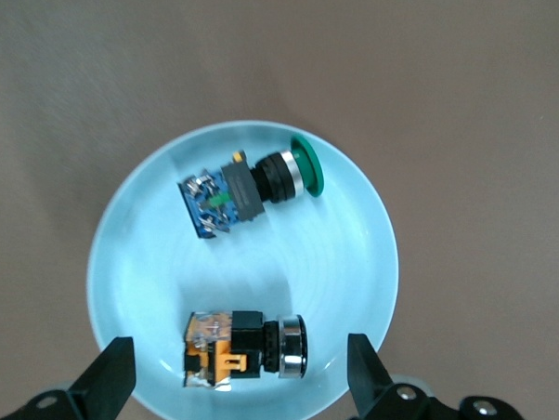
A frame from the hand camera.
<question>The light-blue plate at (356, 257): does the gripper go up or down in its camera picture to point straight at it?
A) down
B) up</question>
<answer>B</answer>
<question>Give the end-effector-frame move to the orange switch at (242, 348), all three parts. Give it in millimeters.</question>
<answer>2 millimetres left, then 16 millimetres down, then 25 millimetres forward.</answer>
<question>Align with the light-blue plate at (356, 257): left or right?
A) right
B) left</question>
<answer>A</answer>
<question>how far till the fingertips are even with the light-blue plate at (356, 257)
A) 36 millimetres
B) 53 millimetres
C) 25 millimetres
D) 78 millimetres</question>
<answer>D</answer>
